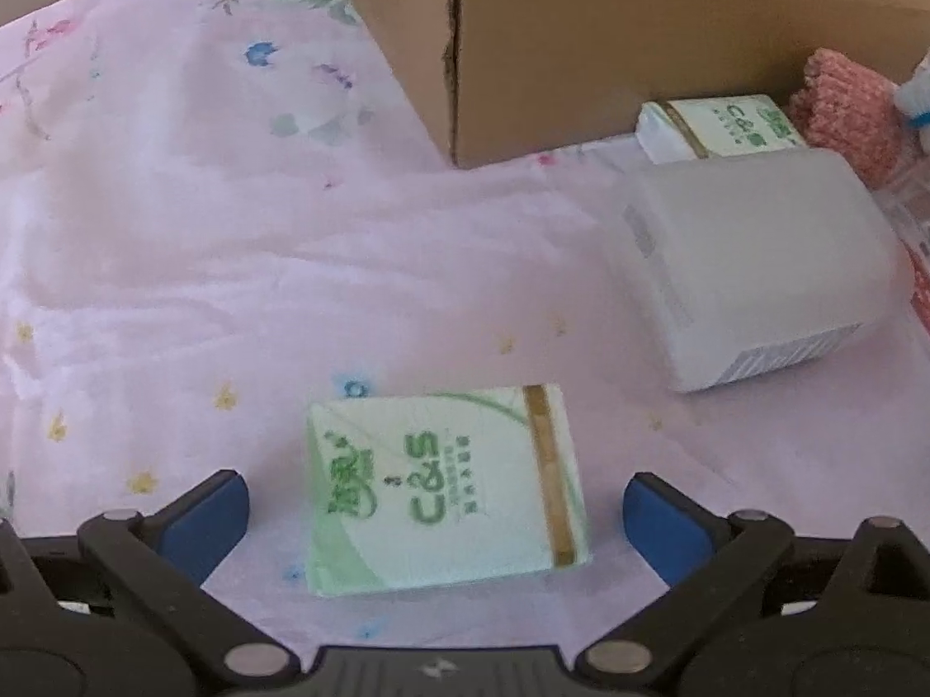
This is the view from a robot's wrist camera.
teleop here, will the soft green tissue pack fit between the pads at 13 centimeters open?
yes
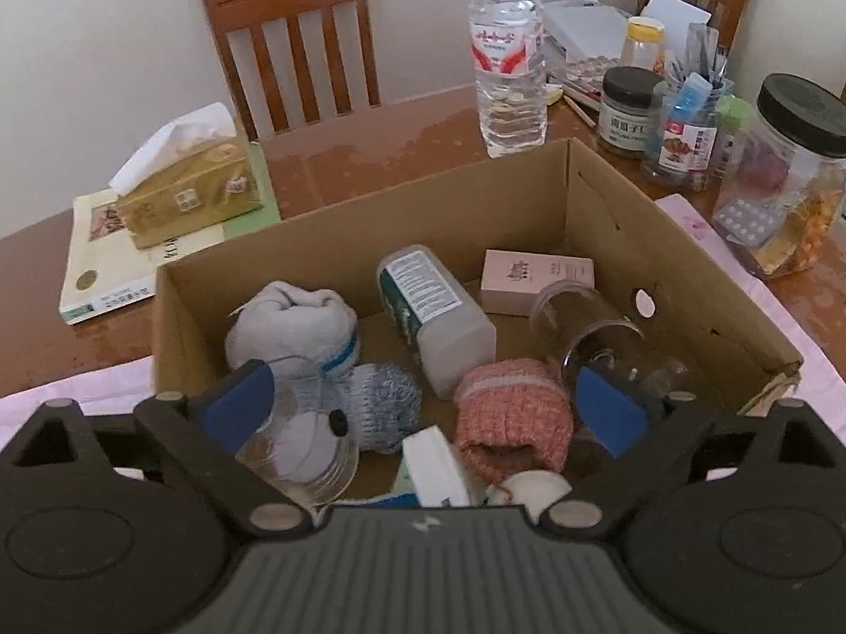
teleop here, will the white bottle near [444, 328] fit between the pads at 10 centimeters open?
yes
